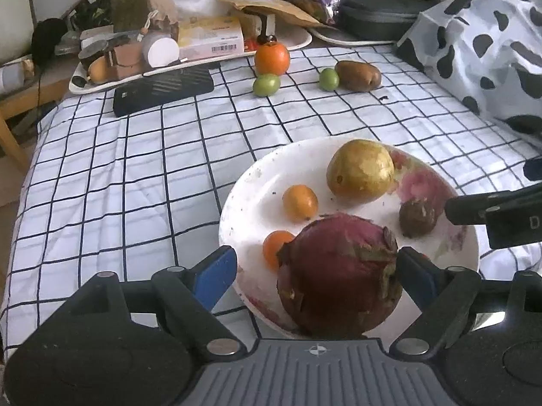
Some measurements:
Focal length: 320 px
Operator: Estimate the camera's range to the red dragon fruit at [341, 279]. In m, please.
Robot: 0.160 m
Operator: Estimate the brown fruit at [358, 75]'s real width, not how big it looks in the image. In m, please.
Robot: 0.061 m
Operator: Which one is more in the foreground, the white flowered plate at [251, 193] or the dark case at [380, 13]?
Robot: the white flowered plate
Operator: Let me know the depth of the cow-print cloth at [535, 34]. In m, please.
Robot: 0.465 m
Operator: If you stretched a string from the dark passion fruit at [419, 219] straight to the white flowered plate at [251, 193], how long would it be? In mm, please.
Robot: 141 mm
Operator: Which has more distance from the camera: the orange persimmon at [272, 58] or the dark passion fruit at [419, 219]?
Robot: the orange persimmon
